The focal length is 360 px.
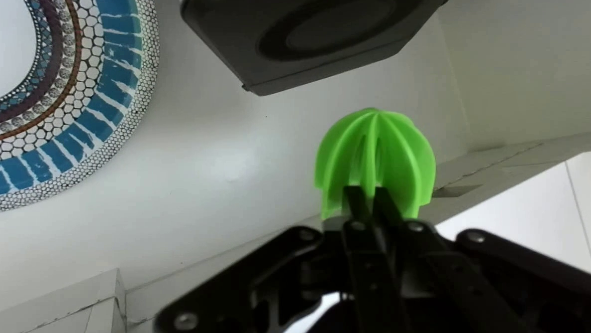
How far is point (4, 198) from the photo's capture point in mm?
447

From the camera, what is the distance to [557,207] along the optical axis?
31.7 centimetres

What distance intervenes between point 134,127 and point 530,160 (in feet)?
1.853

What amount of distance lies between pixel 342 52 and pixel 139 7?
0.288 m

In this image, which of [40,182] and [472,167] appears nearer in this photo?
[40,182]

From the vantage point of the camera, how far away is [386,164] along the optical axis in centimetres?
17.8

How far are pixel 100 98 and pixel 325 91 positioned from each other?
0.351 metres

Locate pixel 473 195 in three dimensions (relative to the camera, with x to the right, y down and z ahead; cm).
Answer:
(15.5, 2.5, 31.6)

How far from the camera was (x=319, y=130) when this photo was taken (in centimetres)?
63.3

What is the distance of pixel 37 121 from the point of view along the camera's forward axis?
44.2cm

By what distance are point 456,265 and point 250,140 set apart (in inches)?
19.74

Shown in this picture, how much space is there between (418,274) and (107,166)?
48.8 cm

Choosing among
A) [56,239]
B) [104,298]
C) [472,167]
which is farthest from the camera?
[472,167]

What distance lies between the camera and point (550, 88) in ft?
2.138

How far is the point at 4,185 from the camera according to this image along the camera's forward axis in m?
0.448

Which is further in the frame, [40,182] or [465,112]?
[465,112]

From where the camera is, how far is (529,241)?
30.1cm

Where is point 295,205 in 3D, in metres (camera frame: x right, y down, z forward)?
(0.000, 0.065, 0.610)

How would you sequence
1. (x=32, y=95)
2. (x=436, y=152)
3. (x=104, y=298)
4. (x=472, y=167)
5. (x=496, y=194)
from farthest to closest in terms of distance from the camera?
1. (x=436, y=152)
2. (x=472, y=167)
3. (x=32, y=95)
4. (x=104, y=298)
5. (x=496, y=194)

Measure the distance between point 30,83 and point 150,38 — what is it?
0.146 metres

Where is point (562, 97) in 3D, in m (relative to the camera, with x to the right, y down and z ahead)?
(0.469, -0.121, 0.640)

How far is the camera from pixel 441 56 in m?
0.765
